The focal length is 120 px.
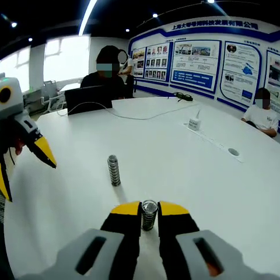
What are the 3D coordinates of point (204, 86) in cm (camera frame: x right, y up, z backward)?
(118.9, 100.4, -190.7)

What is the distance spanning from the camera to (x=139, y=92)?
13.014 feet

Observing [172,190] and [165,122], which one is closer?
[172,190]

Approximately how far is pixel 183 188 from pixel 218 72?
2.24m

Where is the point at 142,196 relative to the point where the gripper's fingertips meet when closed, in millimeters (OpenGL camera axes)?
(-10, -23, -55)

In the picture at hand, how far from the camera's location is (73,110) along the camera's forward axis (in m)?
0.51

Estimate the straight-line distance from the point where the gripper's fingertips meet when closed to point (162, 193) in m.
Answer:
0.07

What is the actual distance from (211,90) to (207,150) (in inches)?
82.14

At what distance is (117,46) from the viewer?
369.8 cm

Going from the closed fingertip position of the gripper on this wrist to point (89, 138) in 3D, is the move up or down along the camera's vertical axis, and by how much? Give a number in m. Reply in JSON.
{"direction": "up", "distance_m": 0.071}

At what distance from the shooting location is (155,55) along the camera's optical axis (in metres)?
2.78

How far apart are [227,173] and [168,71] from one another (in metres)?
2.96

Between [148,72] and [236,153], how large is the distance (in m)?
3.58

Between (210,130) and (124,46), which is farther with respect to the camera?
(124,46)

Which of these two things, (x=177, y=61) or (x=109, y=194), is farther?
(x=177, y=61)

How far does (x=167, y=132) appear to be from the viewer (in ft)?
1.23

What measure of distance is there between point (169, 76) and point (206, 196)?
2985 mm

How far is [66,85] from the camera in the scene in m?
2.51

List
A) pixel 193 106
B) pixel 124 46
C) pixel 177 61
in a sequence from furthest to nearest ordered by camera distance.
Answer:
pixel 124 46 > pixel 177 61 > pixel 193 106

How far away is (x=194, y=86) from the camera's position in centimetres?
212.7

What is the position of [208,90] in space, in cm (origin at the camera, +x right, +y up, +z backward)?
(124.2, 92.2, -186.1)

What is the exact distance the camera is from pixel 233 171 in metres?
0.23

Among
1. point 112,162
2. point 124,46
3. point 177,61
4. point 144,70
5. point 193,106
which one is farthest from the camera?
point 124,46

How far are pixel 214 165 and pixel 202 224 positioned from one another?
0.16 m

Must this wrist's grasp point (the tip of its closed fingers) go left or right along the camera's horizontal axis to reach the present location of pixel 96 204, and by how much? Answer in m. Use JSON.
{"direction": "left", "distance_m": 0.080}

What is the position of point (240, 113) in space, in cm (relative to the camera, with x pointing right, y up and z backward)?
(159.0, 44.8, -144.2)

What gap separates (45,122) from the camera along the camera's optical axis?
1.437 ft
